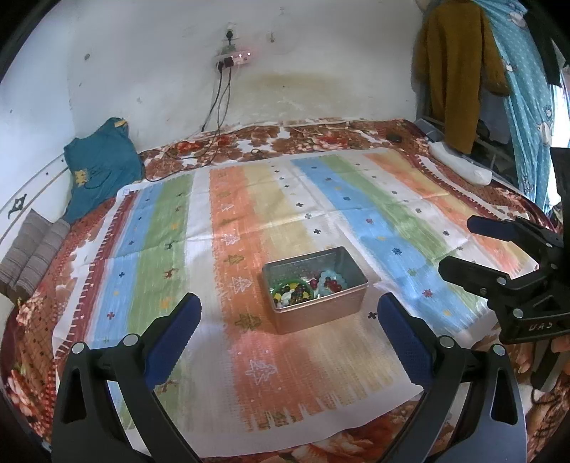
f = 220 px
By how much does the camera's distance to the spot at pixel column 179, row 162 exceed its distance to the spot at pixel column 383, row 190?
18.6 cm.
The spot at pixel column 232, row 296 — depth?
35.4 cm.
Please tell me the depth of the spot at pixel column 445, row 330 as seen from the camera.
27.2 cm.
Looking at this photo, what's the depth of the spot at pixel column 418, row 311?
31.0 cm.
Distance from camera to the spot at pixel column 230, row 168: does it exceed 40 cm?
Yes.
